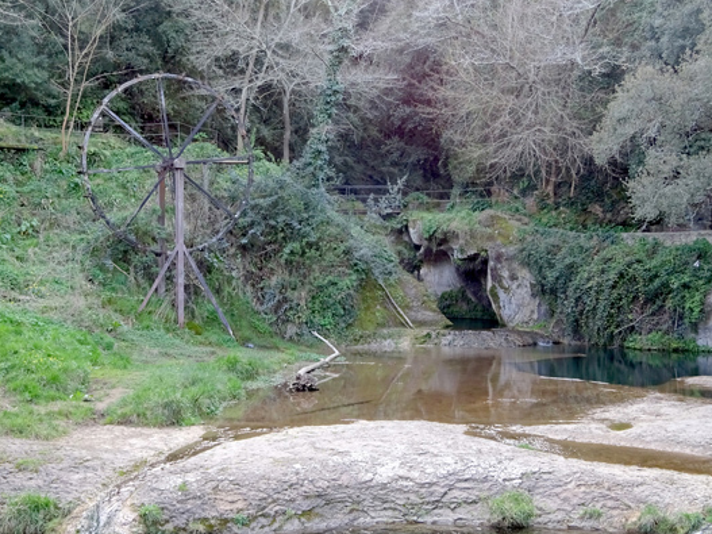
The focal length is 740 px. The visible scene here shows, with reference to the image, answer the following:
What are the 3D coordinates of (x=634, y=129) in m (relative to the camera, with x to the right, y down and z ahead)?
(7.31, -3.62, 19.49)

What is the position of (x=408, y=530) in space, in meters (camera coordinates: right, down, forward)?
(0.56, 2.78, 7.84)

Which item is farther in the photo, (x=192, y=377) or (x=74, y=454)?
(x=192, y=377)

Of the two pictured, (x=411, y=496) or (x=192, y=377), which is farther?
(x=192, y=377)

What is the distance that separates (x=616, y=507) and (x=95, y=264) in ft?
47.7

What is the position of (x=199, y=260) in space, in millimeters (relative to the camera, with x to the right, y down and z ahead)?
(-4296, -185, 20238)

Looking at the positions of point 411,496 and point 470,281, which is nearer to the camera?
point 411,496

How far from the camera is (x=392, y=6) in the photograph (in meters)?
33.0

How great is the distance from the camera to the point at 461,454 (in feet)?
29.0

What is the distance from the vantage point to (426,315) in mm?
23409

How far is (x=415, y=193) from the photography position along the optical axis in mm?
32790

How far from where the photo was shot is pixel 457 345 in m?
21.3

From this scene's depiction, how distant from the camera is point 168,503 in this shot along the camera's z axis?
7.77m

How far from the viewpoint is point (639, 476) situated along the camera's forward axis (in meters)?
8.42

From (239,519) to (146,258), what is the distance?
12690 mm

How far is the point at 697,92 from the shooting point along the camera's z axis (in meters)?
17.2

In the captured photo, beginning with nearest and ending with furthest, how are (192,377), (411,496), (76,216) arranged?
(411,496) < (192,377) < (76,216)

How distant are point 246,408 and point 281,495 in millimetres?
4461

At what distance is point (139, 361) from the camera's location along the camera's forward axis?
1456cm

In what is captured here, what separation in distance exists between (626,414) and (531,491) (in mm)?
4580

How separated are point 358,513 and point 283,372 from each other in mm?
8105

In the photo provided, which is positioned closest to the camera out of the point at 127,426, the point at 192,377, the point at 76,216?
the point at 127,426

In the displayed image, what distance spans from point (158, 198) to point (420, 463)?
1337 centimetres
